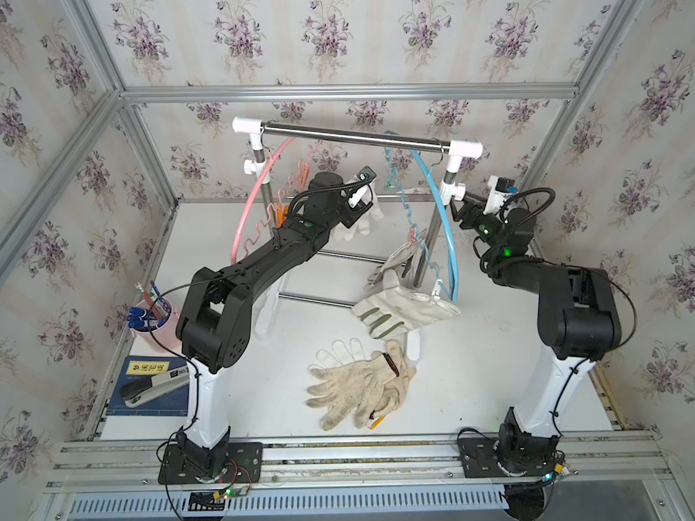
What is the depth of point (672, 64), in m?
0.743
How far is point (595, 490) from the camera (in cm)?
72.2
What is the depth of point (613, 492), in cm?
72.1
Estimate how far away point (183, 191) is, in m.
1.243
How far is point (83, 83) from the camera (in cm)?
84.9
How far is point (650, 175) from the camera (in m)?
0.798
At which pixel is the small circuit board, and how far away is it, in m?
(215, 502), 0.732 m
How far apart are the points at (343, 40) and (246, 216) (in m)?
0.531
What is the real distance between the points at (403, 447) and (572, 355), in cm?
41.3
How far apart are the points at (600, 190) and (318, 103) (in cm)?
77.5
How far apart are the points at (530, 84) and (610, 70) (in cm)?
17.5
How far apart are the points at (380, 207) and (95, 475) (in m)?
0.848
